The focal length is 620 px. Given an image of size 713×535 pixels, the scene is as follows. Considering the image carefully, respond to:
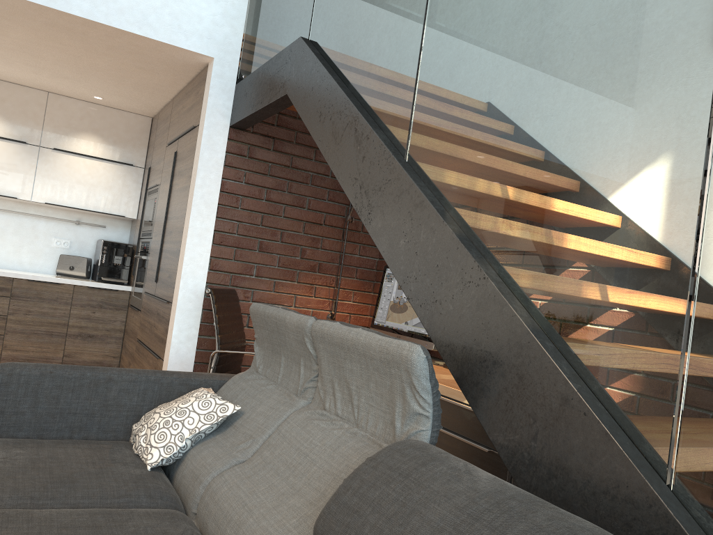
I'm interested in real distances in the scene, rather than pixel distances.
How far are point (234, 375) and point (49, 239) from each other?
377cm

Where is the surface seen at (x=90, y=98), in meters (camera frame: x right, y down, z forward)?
(-2.28, -1.45, 5.29)

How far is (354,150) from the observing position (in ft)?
7.54

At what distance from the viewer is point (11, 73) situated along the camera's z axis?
4854 millimetres

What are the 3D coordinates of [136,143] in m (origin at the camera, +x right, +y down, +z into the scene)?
(-2.00, -1.12, 5.61)

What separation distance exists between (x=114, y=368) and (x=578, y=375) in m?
1.82

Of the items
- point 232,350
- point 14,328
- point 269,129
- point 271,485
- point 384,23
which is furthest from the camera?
point 14,328

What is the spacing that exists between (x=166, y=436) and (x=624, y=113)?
175 centimetres

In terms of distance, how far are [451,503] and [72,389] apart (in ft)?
5.61

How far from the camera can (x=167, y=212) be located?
4.44 meters

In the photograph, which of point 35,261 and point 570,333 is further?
point 35,261

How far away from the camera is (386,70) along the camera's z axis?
2.27 metres

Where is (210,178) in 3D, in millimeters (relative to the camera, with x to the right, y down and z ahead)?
(-910, -554, 3853)

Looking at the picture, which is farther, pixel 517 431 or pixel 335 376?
pixel 335 376

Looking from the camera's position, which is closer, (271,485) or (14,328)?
(271,485)

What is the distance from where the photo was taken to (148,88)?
4.72 meters

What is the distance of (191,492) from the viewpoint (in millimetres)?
1965

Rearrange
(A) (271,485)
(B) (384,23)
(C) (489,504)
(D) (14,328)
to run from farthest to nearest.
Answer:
(D) (14,328) → (B) (384,23) → (A) (271,485) → (C) (489,504)

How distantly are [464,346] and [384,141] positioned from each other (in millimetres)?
858

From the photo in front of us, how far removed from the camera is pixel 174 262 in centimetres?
401

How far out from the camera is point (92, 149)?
214 inches

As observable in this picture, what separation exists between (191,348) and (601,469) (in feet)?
9.99

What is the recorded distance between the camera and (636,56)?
51.1 inches
